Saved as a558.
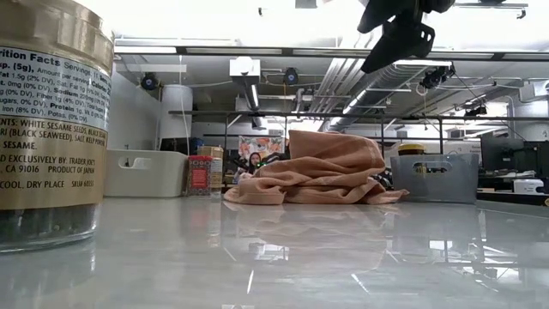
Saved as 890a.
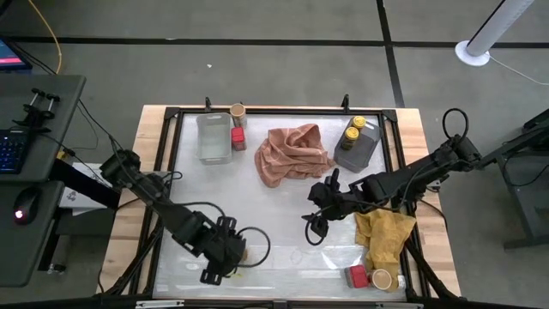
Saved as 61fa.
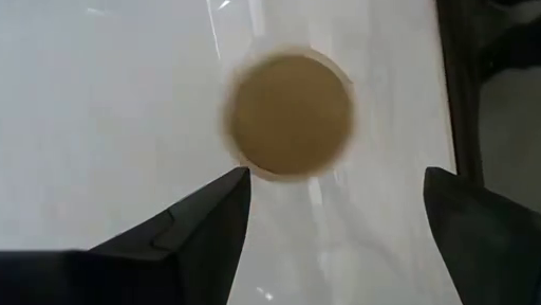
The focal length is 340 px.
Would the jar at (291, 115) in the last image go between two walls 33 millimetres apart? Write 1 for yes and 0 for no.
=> 0
